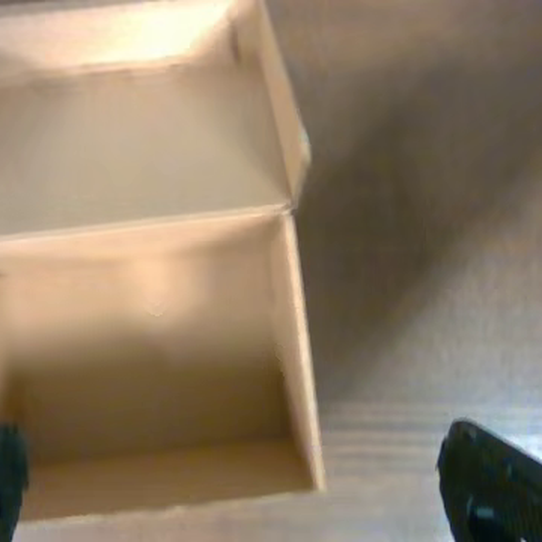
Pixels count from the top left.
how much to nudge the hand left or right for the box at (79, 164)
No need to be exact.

83 mm left

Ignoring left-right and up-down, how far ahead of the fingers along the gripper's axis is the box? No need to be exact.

roughly 178 mm

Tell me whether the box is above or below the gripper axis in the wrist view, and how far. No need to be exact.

12 mm up

